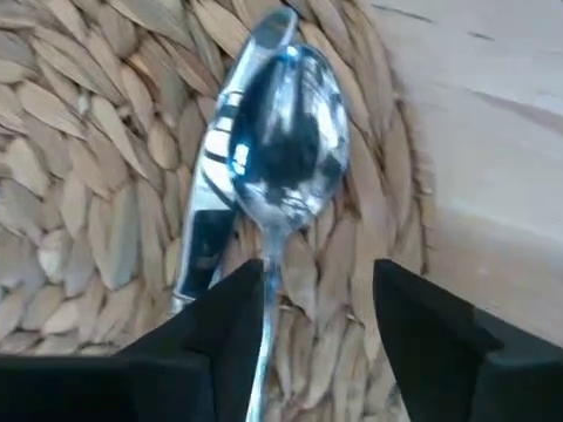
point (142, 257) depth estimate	14.5cm
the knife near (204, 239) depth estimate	14.0cm
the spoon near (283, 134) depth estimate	11.9cm
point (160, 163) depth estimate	14.1cm
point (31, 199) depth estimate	14.8cm
